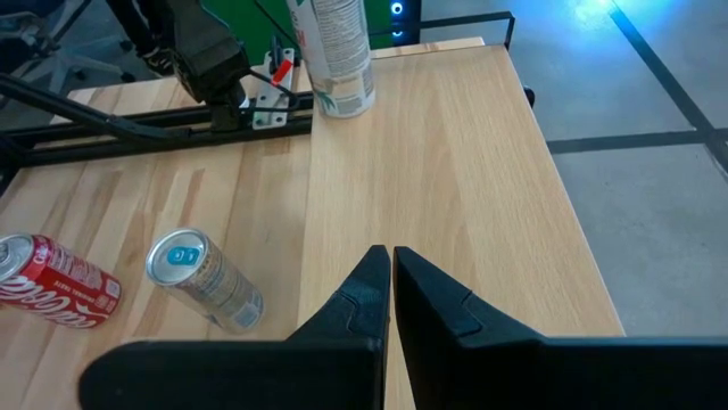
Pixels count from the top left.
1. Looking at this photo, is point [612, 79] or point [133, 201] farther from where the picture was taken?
point [612, 79]
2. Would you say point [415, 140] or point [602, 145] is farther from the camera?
point [602, 145]
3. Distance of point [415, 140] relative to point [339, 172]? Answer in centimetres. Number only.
7.1
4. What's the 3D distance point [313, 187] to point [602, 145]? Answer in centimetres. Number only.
156.3
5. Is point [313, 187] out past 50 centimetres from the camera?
Nope
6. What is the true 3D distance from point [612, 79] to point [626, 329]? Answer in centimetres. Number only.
119.3
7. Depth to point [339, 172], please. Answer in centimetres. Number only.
31.1
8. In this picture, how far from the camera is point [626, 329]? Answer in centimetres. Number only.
108.0
